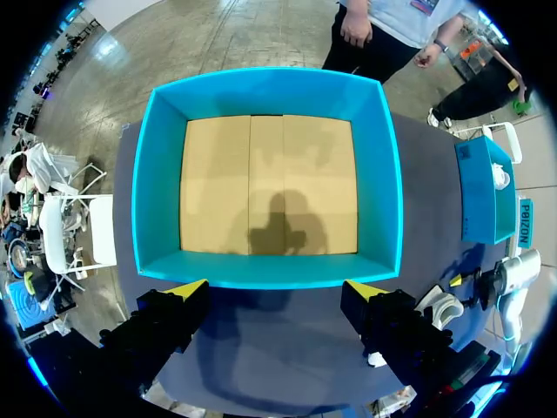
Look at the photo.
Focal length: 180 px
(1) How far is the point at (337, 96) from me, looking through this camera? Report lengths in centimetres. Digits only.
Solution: 25.9
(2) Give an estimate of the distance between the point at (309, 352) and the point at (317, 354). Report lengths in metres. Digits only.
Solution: 0.024
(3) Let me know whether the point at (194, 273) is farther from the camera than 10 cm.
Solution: yes
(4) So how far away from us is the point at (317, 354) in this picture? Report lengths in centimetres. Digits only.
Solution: 34.4
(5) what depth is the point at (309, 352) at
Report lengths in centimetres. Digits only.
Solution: 34.4
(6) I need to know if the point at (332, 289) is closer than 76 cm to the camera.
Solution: yes
